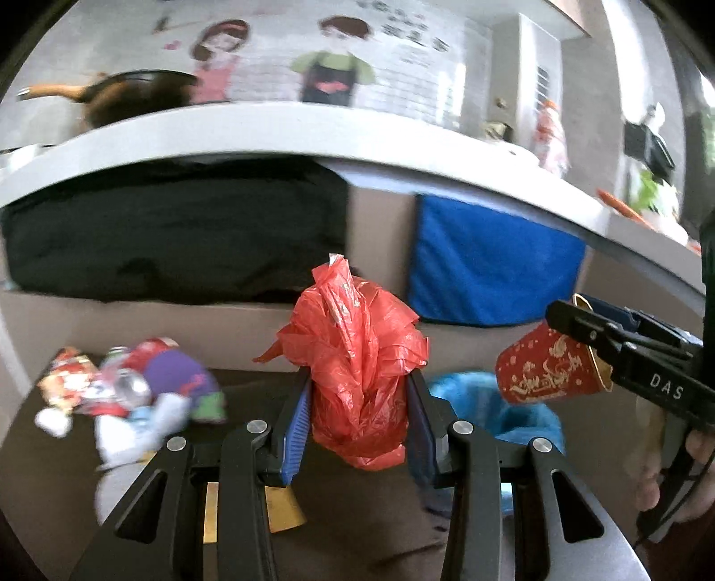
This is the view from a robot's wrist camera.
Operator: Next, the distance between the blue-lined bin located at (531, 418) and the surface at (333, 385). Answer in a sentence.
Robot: It's about 407mm.
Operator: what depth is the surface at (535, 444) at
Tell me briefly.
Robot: Roughly 61mm.
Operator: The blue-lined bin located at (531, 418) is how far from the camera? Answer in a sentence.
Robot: I'd say 346mm.
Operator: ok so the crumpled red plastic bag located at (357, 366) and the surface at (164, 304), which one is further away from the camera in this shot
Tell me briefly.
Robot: the surface at (164, 304)
